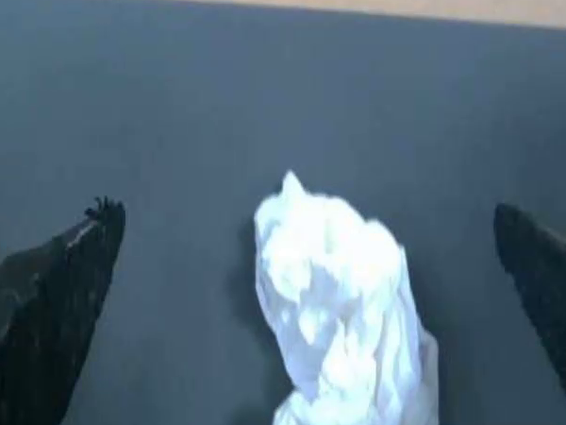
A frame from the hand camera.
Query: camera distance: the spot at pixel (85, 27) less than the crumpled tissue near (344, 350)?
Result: No.
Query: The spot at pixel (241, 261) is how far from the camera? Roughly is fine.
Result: 15 cm.
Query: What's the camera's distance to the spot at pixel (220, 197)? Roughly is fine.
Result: 16 cm.
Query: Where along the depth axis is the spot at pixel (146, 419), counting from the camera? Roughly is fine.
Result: 13 cm.
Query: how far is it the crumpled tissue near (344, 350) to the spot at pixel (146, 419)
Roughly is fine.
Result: 6 cm.
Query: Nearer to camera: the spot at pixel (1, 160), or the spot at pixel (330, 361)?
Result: The spot at pixel (330, 361).
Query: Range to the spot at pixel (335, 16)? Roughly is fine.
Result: 21 cm.
